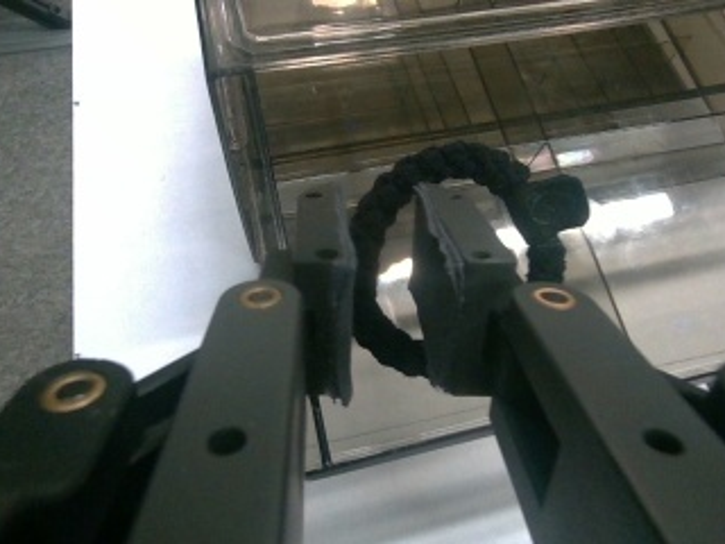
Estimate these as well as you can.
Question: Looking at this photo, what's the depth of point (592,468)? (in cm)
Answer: around 5.8 cm

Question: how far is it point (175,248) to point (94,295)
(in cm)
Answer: around 3.7 cm

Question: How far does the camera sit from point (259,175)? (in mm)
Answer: around 147 mm

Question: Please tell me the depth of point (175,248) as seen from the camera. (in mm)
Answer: around 204 mm

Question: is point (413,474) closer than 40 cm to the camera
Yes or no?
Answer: yes

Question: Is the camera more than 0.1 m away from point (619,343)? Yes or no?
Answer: no

